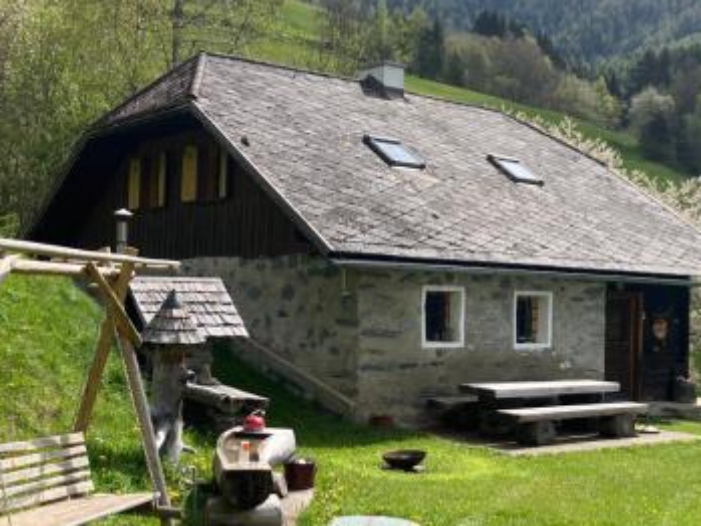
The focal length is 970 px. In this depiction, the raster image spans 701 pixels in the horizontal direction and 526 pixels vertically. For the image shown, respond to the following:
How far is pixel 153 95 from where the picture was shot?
793 inches

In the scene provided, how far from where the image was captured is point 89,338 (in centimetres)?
1281

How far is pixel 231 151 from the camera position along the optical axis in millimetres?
16101

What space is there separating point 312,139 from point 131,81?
1433 cm

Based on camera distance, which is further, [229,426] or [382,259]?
[382,259]

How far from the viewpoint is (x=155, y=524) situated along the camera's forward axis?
8.47 meters

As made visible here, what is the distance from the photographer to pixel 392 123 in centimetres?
2055

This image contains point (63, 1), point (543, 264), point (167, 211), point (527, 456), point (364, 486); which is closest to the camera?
point (364, 486)

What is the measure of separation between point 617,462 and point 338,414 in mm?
4440

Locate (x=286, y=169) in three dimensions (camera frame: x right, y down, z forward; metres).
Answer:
(-1.04, -1.53, 16.15)

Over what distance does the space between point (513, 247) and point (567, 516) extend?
747cm

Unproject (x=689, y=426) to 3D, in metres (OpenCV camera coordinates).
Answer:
(6.53, 3.15, 18.19)

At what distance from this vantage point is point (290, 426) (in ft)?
46.8

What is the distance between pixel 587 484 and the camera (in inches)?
449

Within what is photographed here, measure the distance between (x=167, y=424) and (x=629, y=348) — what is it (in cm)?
1203

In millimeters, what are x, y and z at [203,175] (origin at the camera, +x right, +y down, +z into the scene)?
(-2740, -1641, 18704)

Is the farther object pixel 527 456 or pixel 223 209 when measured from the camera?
pixel 223 209

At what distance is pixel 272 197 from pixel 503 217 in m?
4.65

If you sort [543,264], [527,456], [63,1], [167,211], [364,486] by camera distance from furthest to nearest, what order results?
1. [63,1]
2. [167,211]
3. [543,264]
4. [527,456]
5. [364,486]

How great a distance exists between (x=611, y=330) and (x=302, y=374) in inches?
266

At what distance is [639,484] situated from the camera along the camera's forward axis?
38.0ft

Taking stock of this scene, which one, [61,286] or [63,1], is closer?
[61,286]

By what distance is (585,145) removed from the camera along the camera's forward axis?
117 feet
